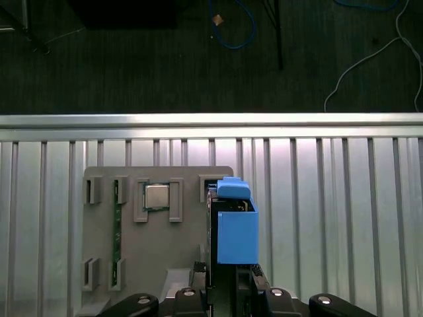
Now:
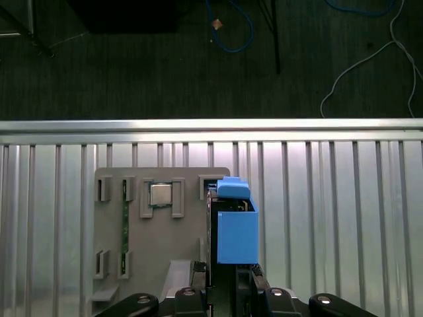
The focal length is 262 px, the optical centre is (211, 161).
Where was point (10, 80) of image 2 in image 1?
[4, 77]
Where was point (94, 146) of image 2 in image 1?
[83, 143]
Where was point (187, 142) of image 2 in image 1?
[186, 139]
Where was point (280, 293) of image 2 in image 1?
on the gripper
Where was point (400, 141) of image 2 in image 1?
[419, 138]
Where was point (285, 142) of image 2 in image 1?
[294, 138]
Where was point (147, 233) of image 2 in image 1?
[141, 239]
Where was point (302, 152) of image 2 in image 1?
[312, 150]
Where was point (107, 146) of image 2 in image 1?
[98, 143]
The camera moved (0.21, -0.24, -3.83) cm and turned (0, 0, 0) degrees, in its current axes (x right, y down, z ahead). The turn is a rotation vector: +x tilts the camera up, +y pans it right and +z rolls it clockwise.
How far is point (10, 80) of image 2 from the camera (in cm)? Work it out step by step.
Match in image 1: (4, 77)
Lens distortion: small
With the camera's turn undone = (4, 77) rotated by (0, 0, 0) degrees = (4, 77)
Shift in x = 4 - 10 = -6 px, too small to triangulate
Estimated depth ≈ 121.2 cm
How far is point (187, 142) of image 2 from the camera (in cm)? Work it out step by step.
Match in image 1: (186, 139)
Lens distortion: small
With the camera's turn undone = (186, 139) rotated by (0, 0, 0) degrees = (186, 139)
Shift in y = 139 - 142 = -3 px, too small to triangulate
Estimated depth ≈ 41.5 cm
